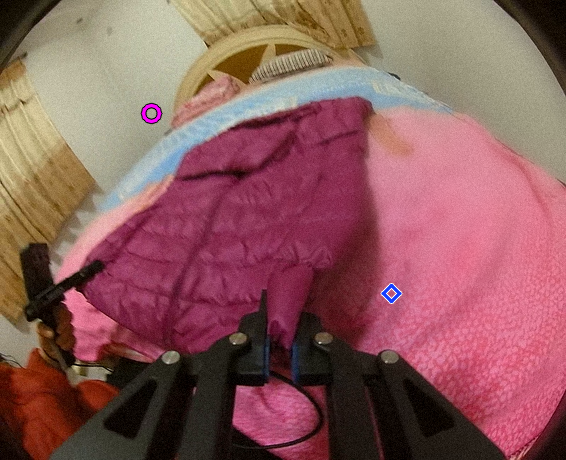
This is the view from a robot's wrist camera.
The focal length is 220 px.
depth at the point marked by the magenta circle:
183.3 centimeters
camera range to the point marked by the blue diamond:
16.6 centimeters
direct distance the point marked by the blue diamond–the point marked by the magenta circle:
270.8 centimeters
